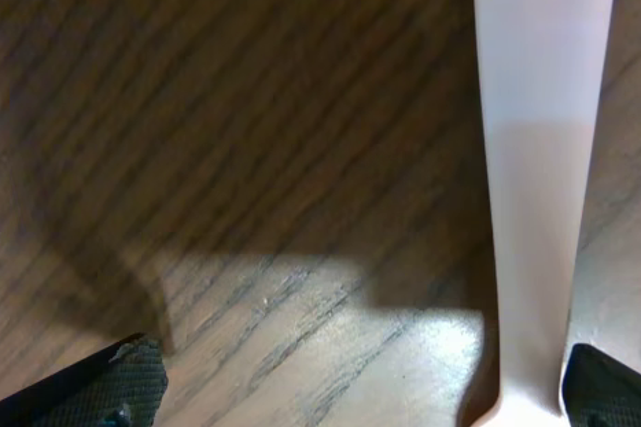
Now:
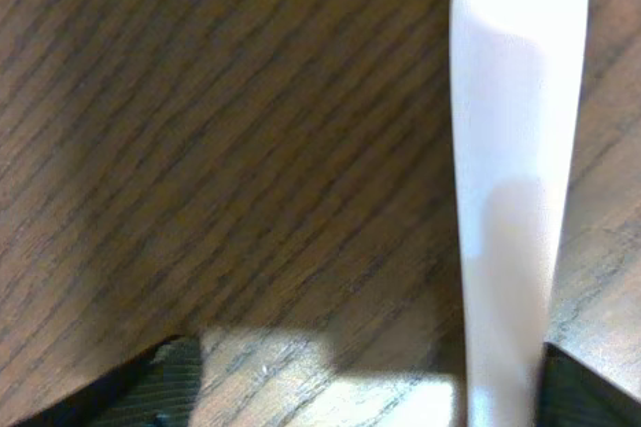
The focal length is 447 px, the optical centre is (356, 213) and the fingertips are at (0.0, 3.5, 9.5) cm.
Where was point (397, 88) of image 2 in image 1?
out of view
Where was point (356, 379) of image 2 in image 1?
[359, 310]
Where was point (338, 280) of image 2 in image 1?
[339, 210]
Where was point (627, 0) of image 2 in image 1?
out of view
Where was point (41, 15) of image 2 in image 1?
out of view
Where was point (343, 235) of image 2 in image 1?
[345, 161]
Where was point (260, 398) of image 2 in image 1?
[261, 330]
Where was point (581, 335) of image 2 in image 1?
[590, 266]
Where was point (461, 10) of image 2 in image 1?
out of view
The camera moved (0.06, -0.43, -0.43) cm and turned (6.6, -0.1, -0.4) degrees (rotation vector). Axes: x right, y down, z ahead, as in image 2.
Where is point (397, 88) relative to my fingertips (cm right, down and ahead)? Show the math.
In image 1: out of view, so can't triangulate
Estimated depth ≈ 8.3 cm
Right of the camera = (x - centre x) · depth / focal length = (397 - 356) · 8.3 / 447 = 0.8 cm
Down from the camera = (y - centre y) · depth / focal length = (88 - 213) · 8.3 / 447 = -2.3 cm
From the fingertips = (right, down, depth) - fingertips = (0.8, -2.3, 8.3) - (0.0, 3.5, 9.5) = (0.8, -5.8, -1.2) cm
Would closing now pinch that exact spot? no
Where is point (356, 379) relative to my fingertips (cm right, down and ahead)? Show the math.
In image 1: (359, 310)
Lens distortion: small
Without the rotation = (359, 310) rotated by (-6.6, 0.1, 0.4) degrees = (359, 366)
Parallax in y = 366 - 379 = -13 px
Pixels from centre = 366 - 213 = 153 px
Depth = (focal length · move down - pixels from centre · move ahead) / parallax = (447 · (-0.43) - 153 · (-0.43)) / (-13) = (-192.21 - (-65.79)) / (-13) = -126.42 / (-13) = 9.7 cm
Right of the camera = (x - centre x) · depth / focal length = (356 - 356) · 9.7 / 447 = 0.0 cm
Down from the camera = (y - centre y) · depth / focal length = (379 - 213) · 9.7 / 447 = 3.6 cm
From the fingertips = (right, down, depth) - fingertips = (0.0, 3.6, 9.7) - (0.0, 3.5, 9.5) = (0.0, 0.1, 0.2) cm
Would closing now pinch that exact spot? yes
